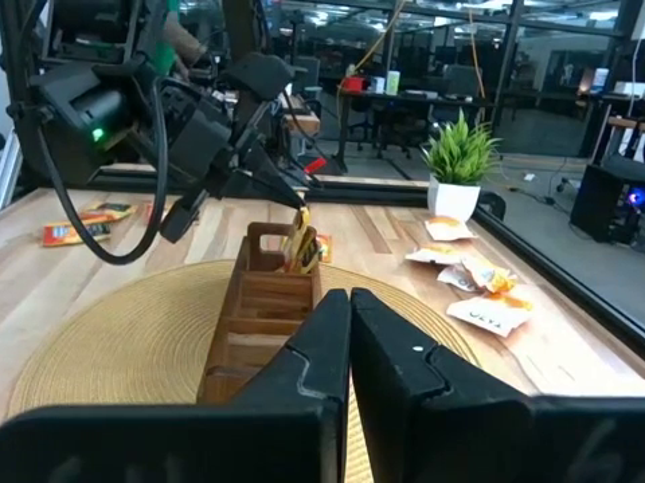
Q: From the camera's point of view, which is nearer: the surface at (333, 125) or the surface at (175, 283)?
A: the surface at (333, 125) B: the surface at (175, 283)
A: B
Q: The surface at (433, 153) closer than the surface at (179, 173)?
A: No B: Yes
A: A
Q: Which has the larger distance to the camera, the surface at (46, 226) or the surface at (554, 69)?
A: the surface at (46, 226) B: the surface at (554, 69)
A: B
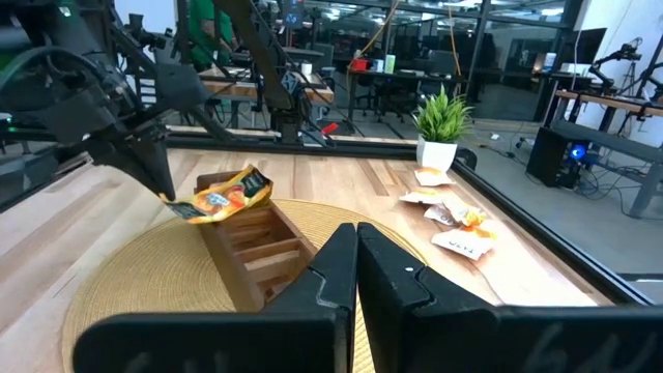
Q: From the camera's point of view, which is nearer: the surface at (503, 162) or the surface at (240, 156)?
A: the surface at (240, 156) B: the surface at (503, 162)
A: A
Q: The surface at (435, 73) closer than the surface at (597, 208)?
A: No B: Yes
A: A
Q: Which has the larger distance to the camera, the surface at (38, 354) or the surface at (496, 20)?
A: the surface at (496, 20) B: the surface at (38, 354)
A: A
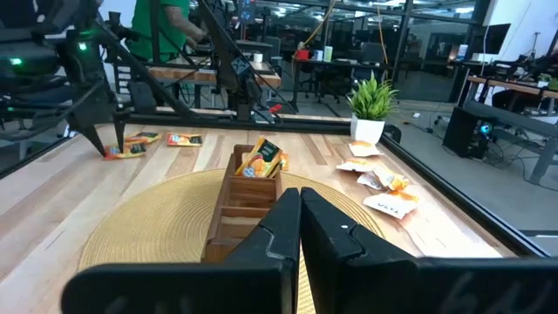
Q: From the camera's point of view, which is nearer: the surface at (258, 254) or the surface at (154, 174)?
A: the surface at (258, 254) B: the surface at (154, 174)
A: A
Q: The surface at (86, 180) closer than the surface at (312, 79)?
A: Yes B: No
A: A
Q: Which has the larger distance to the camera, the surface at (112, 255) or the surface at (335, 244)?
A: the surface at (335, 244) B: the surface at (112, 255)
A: B
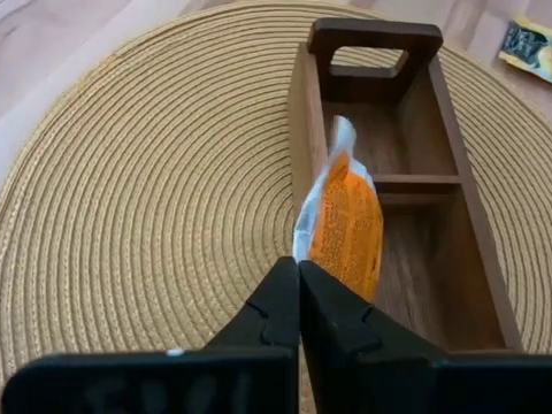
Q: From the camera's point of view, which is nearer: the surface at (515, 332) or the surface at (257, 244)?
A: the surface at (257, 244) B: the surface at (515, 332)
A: B
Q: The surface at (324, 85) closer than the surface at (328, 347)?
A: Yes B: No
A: B
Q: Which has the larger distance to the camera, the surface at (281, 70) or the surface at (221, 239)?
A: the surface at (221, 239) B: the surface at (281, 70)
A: B
